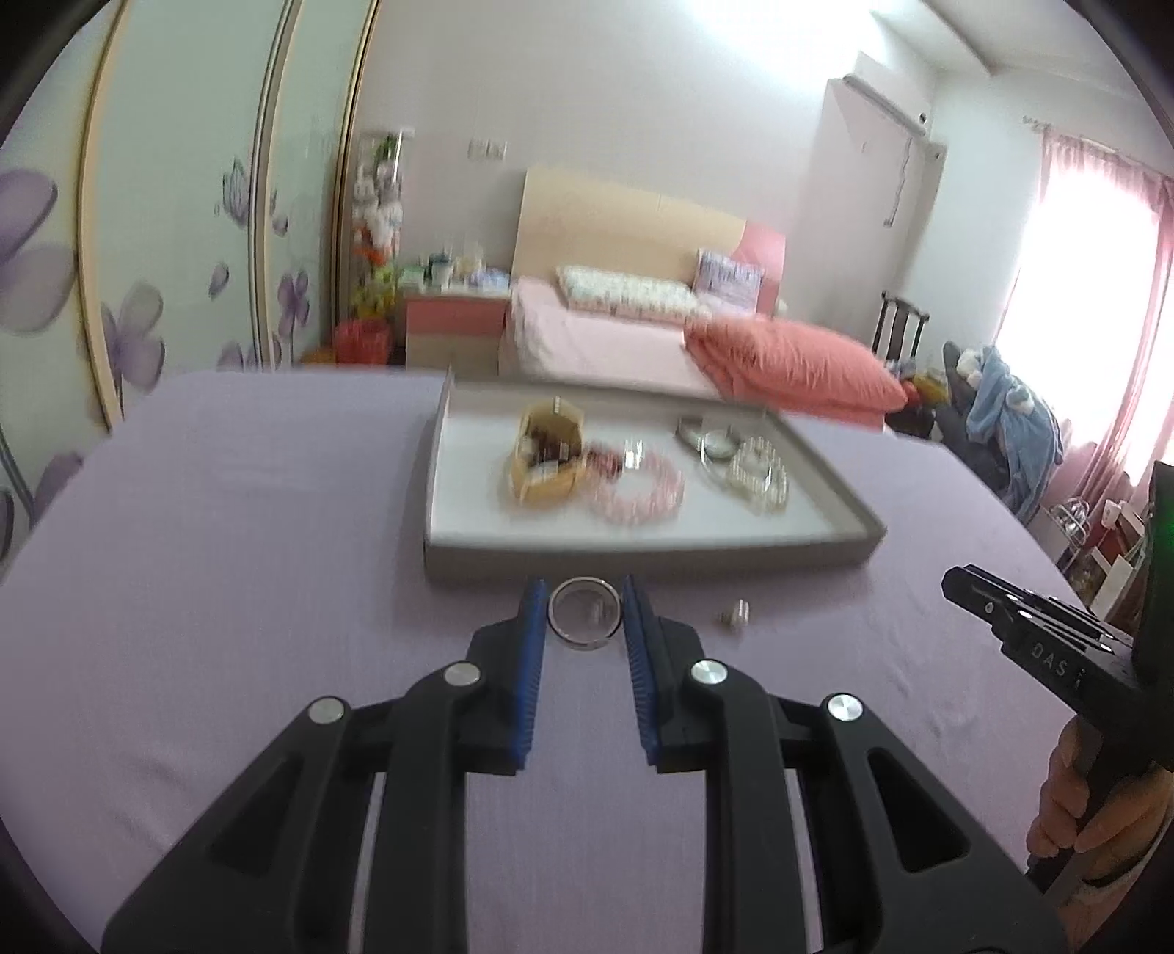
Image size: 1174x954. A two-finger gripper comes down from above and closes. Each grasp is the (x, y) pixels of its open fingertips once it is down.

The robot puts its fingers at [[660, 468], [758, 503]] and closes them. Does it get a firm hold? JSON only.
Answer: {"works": false, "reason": "slips"}

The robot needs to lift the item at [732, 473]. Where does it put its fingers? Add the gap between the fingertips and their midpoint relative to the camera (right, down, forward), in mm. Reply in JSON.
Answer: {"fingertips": [[666, 448], [760, 478]], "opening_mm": 90, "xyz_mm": [114, -14, 386]}

